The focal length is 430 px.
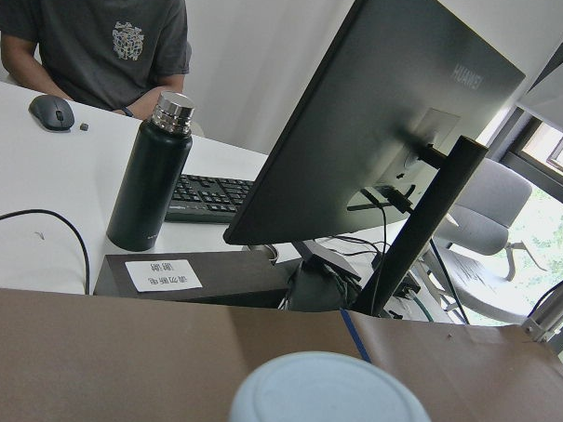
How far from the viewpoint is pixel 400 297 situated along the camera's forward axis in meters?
0.828

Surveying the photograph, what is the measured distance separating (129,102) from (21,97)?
409 mm

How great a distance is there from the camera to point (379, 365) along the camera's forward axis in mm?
471

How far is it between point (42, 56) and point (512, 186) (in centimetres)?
195.1

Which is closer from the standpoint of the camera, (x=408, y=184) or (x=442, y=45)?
(x=442, y=45)

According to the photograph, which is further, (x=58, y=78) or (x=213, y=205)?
(x=58, y=78)

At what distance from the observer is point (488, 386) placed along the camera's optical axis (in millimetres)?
530

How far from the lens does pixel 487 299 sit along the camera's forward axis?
1.750 meters

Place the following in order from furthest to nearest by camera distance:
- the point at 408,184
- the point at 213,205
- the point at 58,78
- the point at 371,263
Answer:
the point at 58,78
the point at 371,263
the point at 213,205
the point at 408,184

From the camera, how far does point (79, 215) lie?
633 millimetres

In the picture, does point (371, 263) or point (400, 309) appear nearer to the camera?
point (400, 309)

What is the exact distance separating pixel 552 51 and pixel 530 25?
23.7 cm

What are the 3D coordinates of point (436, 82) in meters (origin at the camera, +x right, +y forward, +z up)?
(0.186, 0.515, 0.154)

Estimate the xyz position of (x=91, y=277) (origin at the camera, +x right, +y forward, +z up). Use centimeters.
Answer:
(-24.0, 54.2, -8.4)

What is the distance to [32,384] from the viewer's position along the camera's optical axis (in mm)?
296

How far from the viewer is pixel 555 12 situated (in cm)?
191.2

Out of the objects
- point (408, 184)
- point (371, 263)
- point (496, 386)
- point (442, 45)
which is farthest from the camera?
point (371, 263)

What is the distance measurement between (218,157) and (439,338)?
0.647m

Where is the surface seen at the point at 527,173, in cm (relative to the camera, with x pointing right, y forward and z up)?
(121.6, 213.9, 18.7)

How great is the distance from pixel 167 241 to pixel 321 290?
251mm

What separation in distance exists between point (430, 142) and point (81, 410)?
1.722ft

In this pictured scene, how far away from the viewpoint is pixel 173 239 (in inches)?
26.70

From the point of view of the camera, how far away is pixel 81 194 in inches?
26.57
